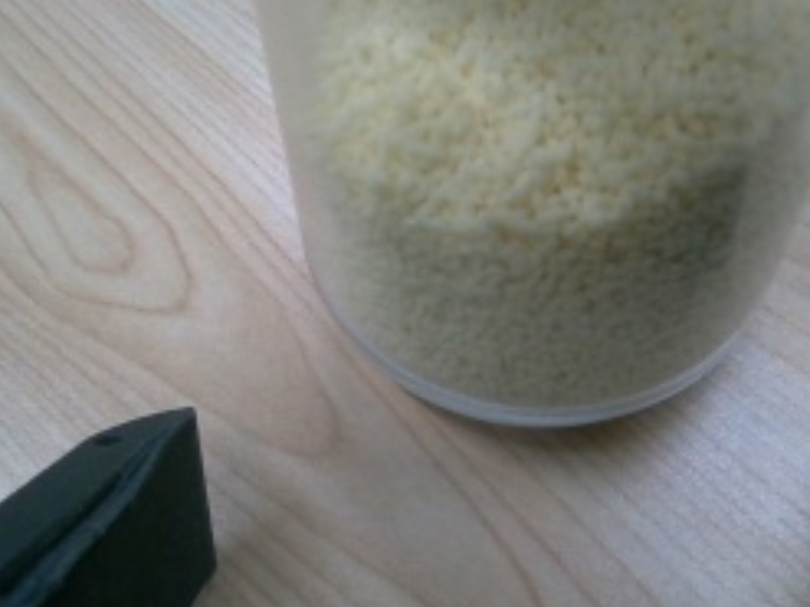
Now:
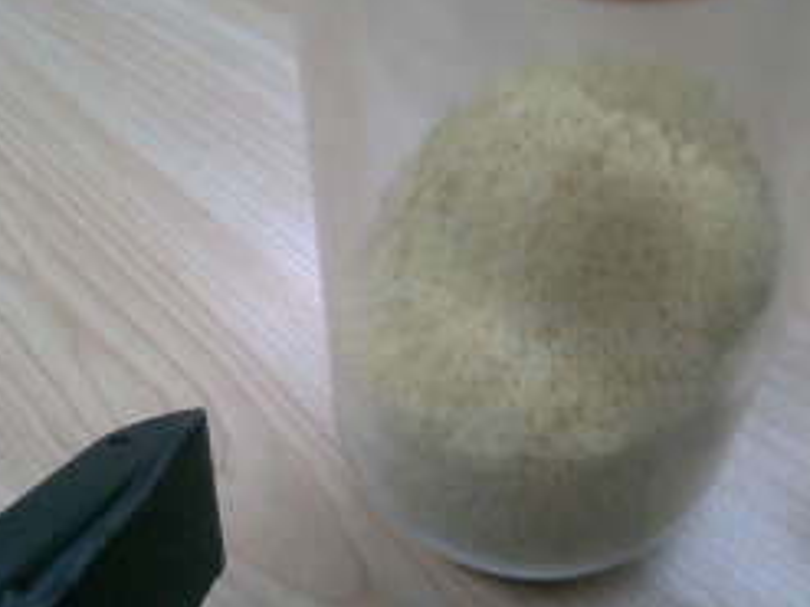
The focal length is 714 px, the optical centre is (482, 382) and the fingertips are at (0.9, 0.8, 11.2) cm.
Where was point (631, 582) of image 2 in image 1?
[640, 438]
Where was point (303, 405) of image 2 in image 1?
[279, 242]
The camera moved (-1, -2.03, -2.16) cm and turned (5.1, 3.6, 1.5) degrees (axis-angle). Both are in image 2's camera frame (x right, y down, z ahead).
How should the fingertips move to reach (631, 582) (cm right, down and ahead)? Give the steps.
Match in image 1: (640, 438)
Lens distortion: small
Without the rotation = (640, 438) rotated by (-5.1, -3.6, -1.5) degrees = (597, 498)
Disparity in y = 498 - 582 = -84 px
Pixels from centre = 498 - 382 = 116 px
Depth = (focal length * move down - pixels from centre * move ahead) / disparity = (714 * (-2.03) - 116 * (-2.16)) / (-84) = (-1449.42 - (-250.56)) / (-84) = -1198.86 / (-84) = 14.3 cm
Right of the camera = (x - centre x) * depth / focal length = (631 - 482) * 14.3 / 714 = 3.0 cm
Down from the camera = (y - centre y) * depth / focal length = (582 - 382) * 14.3 / 714 = 4.0 cm
Offset = (right, down, depth) - fingertips = (3.0, 4.0, 14.3) - (0.9, 0.8, 11.2) = (2.1, 3.2, 3.1) cm
Is that point where the fingertips would close? no
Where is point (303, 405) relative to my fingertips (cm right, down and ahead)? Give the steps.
Match in image 1: (279, 242)
Lens distortion: small
Without the rotation = (279, 242) rotated by (-5.1, -3.6, -1.5) degrees = (230, 311)
Disparity in y = 311 - 405 = -94 px
Pixels from centre = 311 - 382 = -71 px
Depth = (focal length * move down - pixels from centre * move ahead) / disparity = (714 * (-2.03) - (-71) * (-2.16)) / (-94) = (-1449.42 - 153.36) / (-94) = -1602.78 / (-94) = 17.1 cm
Right of the camera = (x - centre x) * depth / focal length = (303 - 482) * 17.1 / 714 = -4.3 cm
Down from the camera = (y - centre y) * depth / focal length = (405 - 382) * 17.1 / 714 = 0.6 cm
Offset = (right, down, depth) - fingertips = (-4.3, 0.6, 17.1) - (0.9, 0.8, 11.2) = (-5.2, -0.2, 5.9) cm
Is that point where the fingertips would close? no
